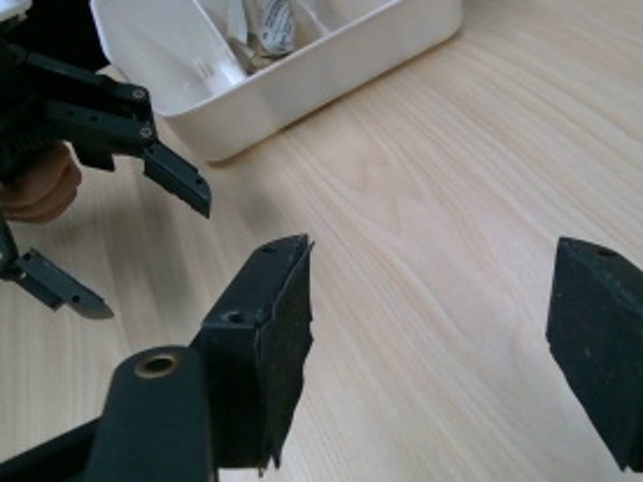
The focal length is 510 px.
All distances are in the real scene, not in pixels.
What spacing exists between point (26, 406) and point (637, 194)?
12.87 inches

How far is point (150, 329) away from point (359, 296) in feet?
0.389

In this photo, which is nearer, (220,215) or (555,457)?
(555,457)

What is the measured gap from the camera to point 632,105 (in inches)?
10.26

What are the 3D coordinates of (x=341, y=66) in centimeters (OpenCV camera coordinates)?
(1.4, -11.5, 33.2)

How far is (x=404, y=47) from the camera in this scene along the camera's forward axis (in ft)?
1.123

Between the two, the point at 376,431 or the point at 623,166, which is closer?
the point at 376,431

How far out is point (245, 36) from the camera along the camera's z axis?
0.335 meters

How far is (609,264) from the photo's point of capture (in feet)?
0.268

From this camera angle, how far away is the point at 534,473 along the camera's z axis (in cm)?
17.4

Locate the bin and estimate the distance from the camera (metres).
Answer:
(401, 17), 0.324 metres

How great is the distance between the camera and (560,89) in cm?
28.8

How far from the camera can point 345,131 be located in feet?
1.098

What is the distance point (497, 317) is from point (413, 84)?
189 mm

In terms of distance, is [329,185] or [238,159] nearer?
[329,185]

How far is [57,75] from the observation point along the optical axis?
0.254 meters

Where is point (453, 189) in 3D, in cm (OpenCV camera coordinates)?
(7.2, -2.8, 27.0)

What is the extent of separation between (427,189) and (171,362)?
225mm
